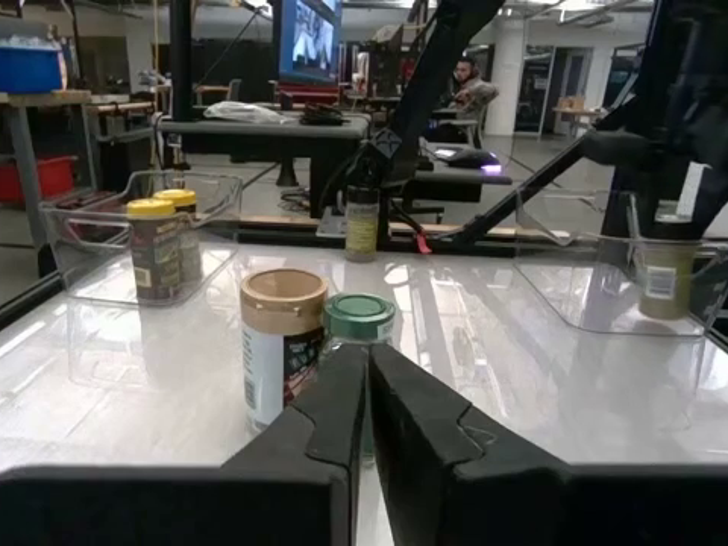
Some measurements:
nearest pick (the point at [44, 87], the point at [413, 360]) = point at [413, 360]
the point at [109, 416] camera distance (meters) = 0.360
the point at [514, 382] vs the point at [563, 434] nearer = point at [563, 434]
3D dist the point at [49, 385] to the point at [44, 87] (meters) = 2.478
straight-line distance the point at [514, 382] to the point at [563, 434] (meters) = 0.069
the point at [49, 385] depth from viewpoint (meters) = 0.389
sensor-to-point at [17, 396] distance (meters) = 0.374
